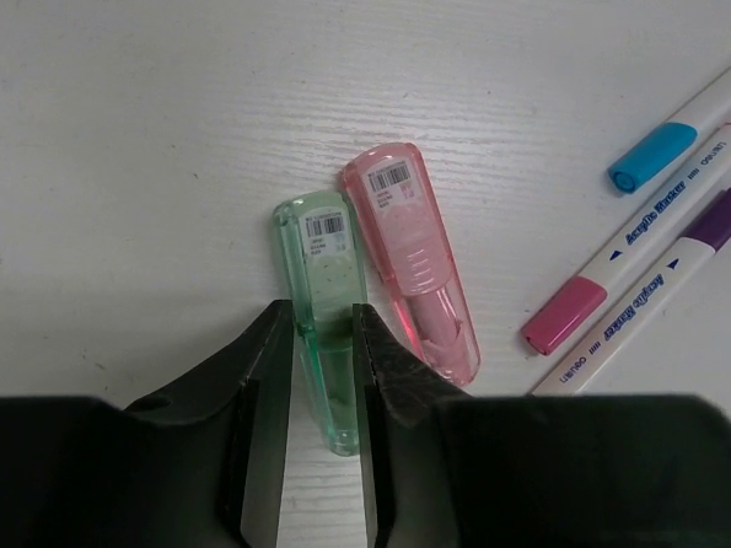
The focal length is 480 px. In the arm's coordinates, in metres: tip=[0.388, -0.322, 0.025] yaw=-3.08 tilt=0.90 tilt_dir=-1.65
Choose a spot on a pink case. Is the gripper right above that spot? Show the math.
Pink case: at (388, 186)
Going straight down, the gripper lands at: (322, 312)
Gap right in the picture ≈ 0.020 m
Gap up in the picture ≈ 0.039 m
Picture right, in the arm's axes = (cos(yaw), sin(yaw)) = (cos(-3.08), sin(-3.08)) = (-0.998, -0.062)
Picture up, in the arm's axes = (-sin(yaw), cos(yaw)) = (0.062, -0.998)
Move = gap right × picture right + gap up × picture up = 0.020 × (-0.998, -0.062) + 0.039 × (0.062, -0.998) = (-0.018, -0.040) m
New position = tip + move = (0.388, -0.322) + (-0.018, -0.040) = (0.370, -0.362) m
Length of the move = √((-0.018)² + (-0.040)²) = 0.044 m
Lined up (within 0.02 m)? 0.044 ≥ 0.02, so no
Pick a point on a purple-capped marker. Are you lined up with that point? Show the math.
Purple-capped marker: at (708, 234)
Going straight down, the gripper lands at: (322, 312)
Gap right in the picture ≈ 0.147 m
Gap up in the picture ≈ 0.025 m
Picture right, in the arm's axes = (cos(yaw), sin(yaw)) = (cos(-3.08), sin(-3.08)) = (-0.998, -0.062)
Picture up, in the arm's axes = (-sin(yaw), cos(yaw)) = (0.062, -0.998)
Move = gap right × picture right + gap up × picture up = 0.147 × (-0.998, -0.062) + 0.025 × (0.062, -0.998) = (-0.145, -0.034) m
New position = tip + move = (0.388, -0.322) + (-0.145, -0.034) = (0.243, -0.356) m
Length of the move = √((-0.145)² + (-0.034)²) = 0.149 m
Lined up (within 0.02 m)? 0.149 ≥ 0.02, so no
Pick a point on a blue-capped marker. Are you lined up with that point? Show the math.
Blue-capped marker: at (675, 139)
Going straight down, the gripper lands at: (322, 312)
Gap right in the picture ≈ 0.130 m
Gap up in the picture ≈ 0.059 m
Picture right, in the arm's axes = (cos(yaw), sin(yaw)) = (cos(-3.08), sin(-3.08)) = (-0.998, -0.062)
Picture up, in the arm's axes = (-sin(yaw), cos(yaw)) = (0.062, -0.998)
Move = gap right × picture right + gap up × picture up = 0.130 × (-0.998, -0.062) + 0.059 × (0.062, -0.998) = (-0.126, -0.067) m
New position = tip + move = (0.388, -0.322) + (-0.126, -0.067) = (0.262, -0.389) m
Length of the move = √((-0.126)² + (-0.067)²) = 0.143 m
Lined up (within 0.02 m)? 0.143 ≥ 0.02, so no
